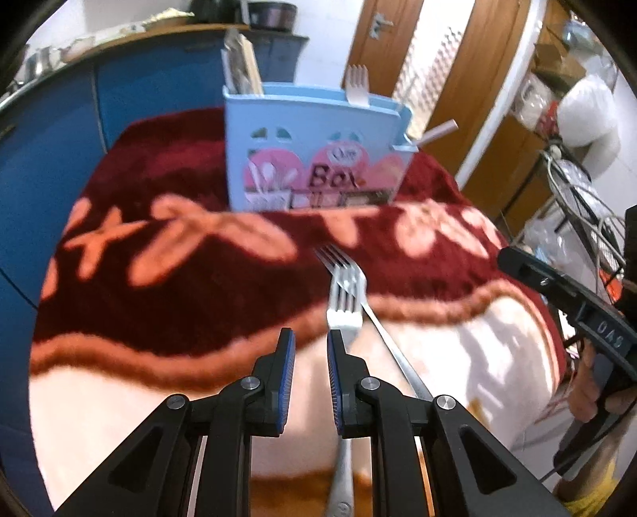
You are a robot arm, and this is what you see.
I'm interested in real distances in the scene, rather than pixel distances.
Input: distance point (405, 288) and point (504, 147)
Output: 124.7 centimeters.
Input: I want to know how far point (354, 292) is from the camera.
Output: 17.9 centimeters.
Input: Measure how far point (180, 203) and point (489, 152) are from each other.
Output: 145.4 centimeters.
